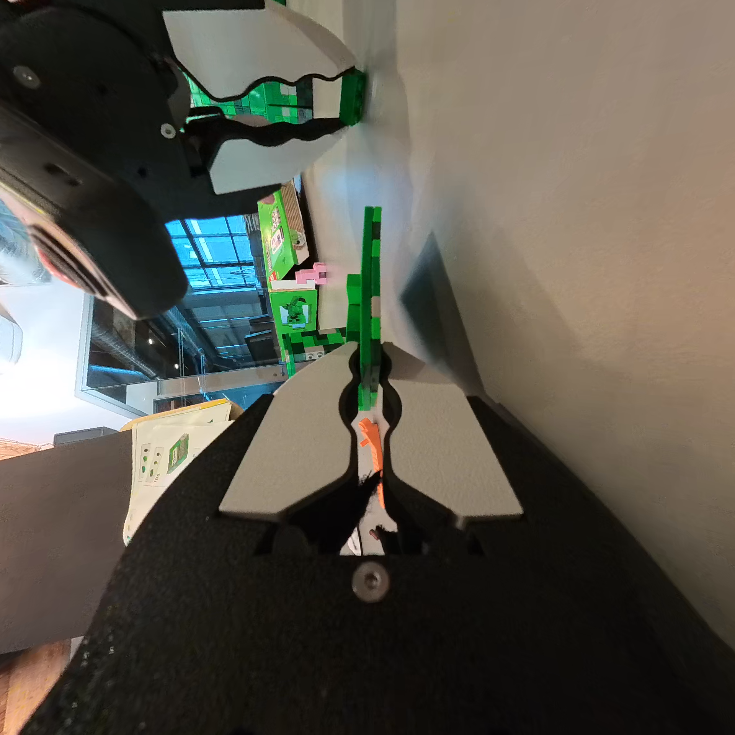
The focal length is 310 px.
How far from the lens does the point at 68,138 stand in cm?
12.2

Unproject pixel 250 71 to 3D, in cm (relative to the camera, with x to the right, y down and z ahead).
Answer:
(-5.2, -13.3, 13.8)

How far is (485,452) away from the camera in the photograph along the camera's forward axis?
0.253 ft

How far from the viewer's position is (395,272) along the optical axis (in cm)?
16.9

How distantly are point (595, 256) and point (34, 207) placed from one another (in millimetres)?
131

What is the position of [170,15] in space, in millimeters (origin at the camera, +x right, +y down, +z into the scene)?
(-73, -130, 114)

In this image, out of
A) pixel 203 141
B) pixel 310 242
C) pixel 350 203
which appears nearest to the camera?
pixel 203 141

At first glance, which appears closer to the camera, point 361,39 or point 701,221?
point 701,221

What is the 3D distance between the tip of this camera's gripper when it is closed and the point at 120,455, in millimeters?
580

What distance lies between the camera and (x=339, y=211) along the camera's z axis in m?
0.280

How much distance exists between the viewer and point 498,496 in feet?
0.219

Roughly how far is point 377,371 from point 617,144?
0.079 metres

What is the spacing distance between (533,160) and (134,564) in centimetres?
11.9

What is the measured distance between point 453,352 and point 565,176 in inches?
2.59

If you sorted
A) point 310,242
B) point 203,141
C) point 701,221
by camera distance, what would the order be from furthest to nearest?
1. point 310,242
2. point 203,141
3. point 701,221

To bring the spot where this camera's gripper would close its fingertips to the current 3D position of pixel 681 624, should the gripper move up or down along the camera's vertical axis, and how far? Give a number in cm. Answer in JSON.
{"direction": "down", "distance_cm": 5.6}

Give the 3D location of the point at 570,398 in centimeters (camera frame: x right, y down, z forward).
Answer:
(4.8, 0.7, 7.3)

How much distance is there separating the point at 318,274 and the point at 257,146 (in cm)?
23.5

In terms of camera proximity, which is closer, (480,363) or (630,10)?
(630,10)

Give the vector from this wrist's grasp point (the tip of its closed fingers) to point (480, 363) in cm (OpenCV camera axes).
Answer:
(3.8, 0.8, -3.9)

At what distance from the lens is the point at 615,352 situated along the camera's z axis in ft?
0.203

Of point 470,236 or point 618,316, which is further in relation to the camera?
point 470,236

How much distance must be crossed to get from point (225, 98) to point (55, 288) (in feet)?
12.088

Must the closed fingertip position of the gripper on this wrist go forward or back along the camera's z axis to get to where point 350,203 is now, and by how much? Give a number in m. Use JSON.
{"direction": "forward", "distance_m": 0.097}

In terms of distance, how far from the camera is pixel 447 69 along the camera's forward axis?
0.100 meters

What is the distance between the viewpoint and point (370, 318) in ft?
0.334

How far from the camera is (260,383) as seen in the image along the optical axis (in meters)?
4.028
